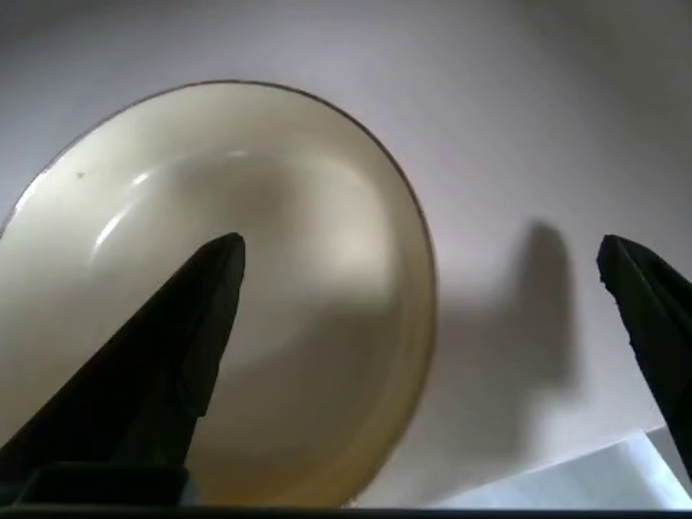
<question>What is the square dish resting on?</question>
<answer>The dish is round, not square, and it rests on a pale, flat surface.</answer>
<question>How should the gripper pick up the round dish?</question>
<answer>Gently, by its rim</answer>
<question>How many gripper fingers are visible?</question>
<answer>Two</answer>
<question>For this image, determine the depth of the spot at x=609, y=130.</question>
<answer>About 14.8 centimetres.</answer>
